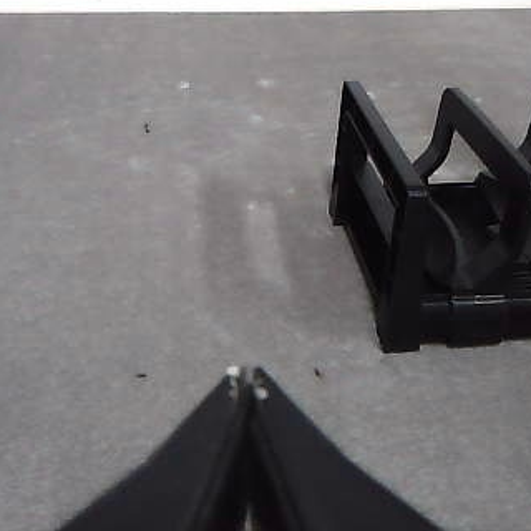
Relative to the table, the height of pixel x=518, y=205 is 0.062 m.
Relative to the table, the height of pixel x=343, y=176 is 0.026 m.
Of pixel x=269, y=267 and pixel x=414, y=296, pixel x=269, y=267 is lower.
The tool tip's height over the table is 0.118 m.
